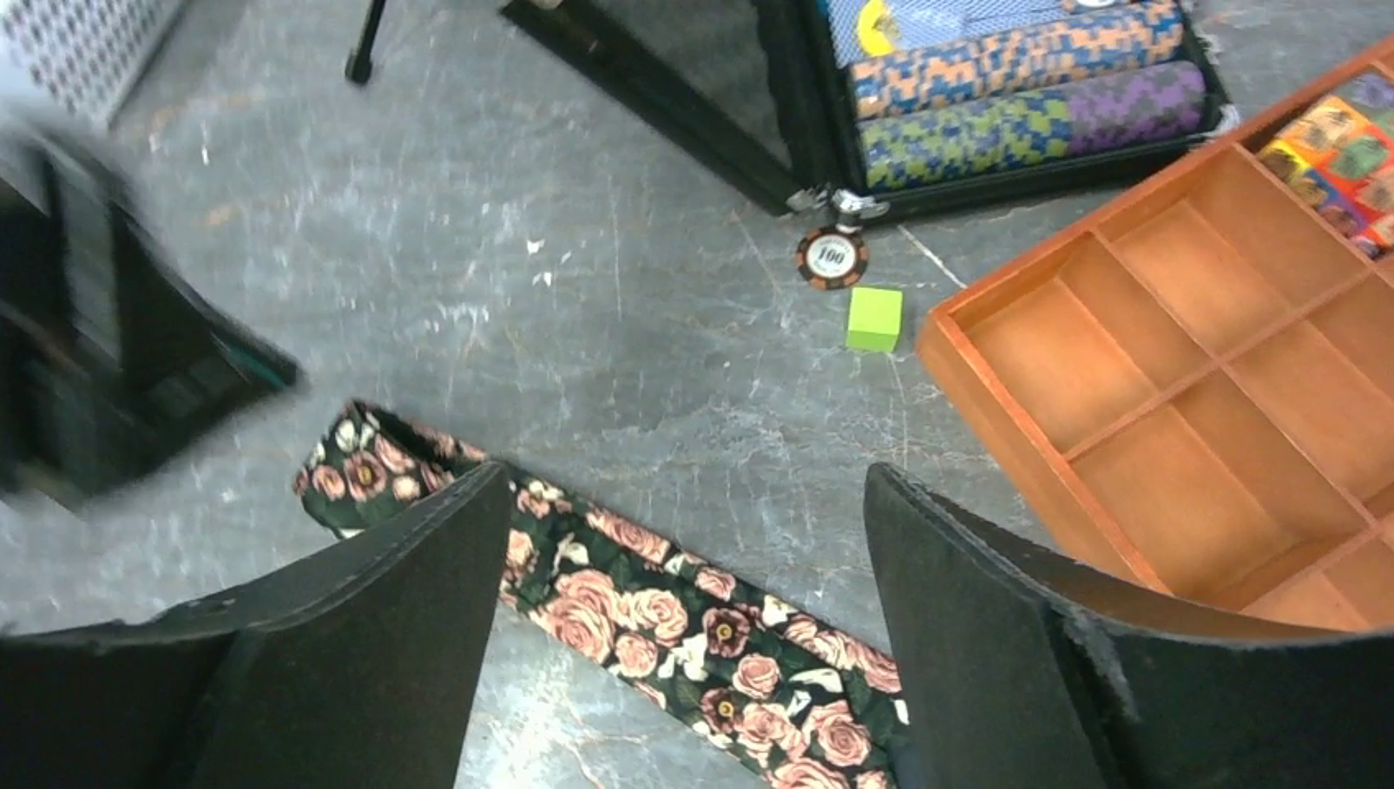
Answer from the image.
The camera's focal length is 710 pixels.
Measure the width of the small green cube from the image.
26 mm

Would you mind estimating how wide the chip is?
40 mm

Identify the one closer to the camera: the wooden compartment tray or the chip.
the wooden compartment tray

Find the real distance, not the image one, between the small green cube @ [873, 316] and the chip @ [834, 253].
56 mm

